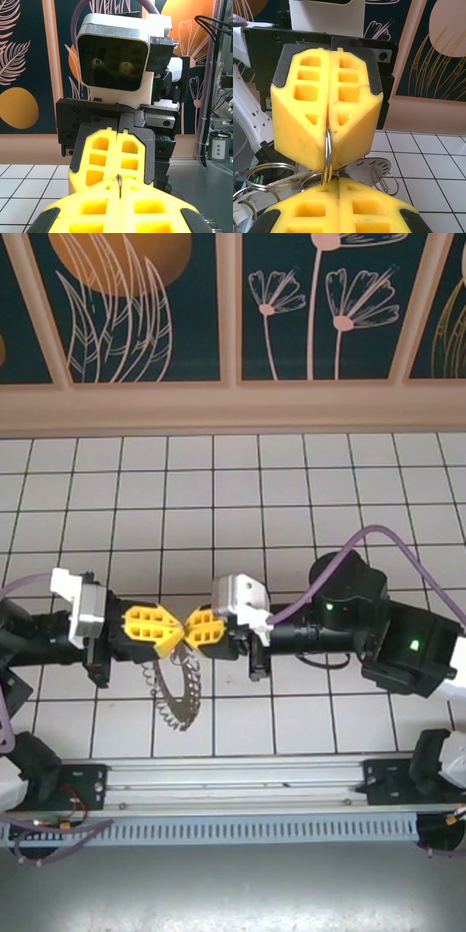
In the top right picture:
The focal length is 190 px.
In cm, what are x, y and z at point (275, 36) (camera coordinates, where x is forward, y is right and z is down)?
(11.8, -4.7, -5.1)

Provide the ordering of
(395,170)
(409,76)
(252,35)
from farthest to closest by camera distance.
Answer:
(409,76)
(395,170)
(252,35)

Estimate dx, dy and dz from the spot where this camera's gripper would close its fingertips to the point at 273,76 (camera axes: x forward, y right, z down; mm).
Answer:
(38, -48, -64)

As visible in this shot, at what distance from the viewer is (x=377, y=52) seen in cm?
14.1

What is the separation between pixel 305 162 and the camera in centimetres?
7.8

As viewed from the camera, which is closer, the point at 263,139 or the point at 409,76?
the point at 263,139

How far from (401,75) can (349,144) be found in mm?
655

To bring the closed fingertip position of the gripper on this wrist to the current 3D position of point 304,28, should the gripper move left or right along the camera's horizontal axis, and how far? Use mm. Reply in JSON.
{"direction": "left", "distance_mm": 26}

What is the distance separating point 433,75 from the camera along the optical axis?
0.699m

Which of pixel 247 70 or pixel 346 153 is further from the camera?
pixel 247 70

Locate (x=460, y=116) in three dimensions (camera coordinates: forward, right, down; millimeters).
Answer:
(817, 454, -1)

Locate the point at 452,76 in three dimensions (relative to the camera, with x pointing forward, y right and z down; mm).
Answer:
(708, 363, -144)

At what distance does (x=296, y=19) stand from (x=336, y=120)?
0.093m

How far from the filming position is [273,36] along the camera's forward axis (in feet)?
0.386

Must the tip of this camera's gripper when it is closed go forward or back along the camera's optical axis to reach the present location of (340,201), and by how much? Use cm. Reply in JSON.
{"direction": "back", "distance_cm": 2.5}

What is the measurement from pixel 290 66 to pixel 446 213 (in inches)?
21.63

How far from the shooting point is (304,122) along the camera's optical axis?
0.071m

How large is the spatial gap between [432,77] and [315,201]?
725mm

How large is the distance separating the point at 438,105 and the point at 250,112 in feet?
2.220

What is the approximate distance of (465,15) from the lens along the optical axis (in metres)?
0.595

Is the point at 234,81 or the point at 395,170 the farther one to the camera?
the point at 395,170

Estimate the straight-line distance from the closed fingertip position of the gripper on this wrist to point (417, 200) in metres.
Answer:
0.487

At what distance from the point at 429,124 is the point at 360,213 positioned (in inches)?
32.00

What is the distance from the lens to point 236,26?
10.73 inches

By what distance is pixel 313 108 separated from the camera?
3.00 inches

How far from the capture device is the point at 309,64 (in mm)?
101

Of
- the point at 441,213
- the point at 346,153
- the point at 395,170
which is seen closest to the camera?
the point at 346,153
